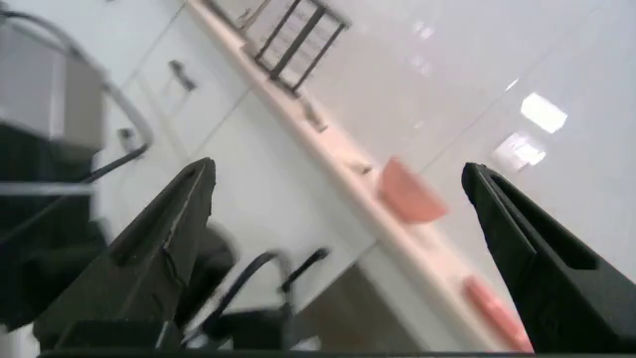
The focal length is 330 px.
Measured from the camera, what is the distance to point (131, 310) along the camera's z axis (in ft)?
0.214

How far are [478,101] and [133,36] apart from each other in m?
1.067

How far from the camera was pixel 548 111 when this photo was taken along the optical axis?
908mm

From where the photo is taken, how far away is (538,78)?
93.0cm

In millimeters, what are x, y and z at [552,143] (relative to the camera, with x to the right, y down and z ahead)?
(655, -93, 894)

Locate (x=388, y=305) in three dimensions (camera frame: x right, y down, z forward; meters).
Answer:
(0.098, 0.176, 0.441)

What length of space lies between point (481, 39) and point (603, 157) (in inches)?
19.46

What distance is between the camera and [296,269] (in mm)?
504

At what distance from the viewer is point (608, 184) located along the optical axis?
81.6cm

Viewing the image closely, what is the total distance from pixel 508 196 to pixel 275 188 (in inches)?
19.33

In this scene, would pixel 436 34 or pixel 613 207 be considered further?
pixel 436 34

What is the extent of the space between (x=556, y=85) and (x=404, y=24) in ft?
1.792

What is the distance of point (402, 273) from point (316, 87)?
1001mm

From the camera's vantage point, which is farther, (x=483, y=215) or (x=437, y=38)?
(x=437, y=38)

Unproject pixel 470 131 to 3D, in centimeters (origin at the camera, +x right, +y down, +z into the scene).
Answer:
(47.9, -14.1, 100.4)

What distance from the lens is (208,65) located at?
0.742 meters

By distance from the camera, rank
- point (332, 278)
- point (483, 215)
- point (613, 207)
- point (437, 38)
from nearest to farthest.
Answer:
1. point (483, 215)
2. point (332, 278)
3. point (613, 207)
4. point (437, 38)

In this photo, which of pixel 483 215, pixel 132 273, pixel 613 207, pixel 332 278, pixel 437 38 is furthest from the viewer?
pixel 437 38

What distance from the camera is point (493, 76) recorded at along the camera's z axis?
3.292 feet

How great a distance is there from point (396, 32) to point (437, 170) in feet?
1.821

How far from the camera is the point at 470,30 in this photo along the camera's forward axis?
1.065 m

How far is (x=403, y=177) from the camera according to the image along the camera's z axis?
567 millimetres
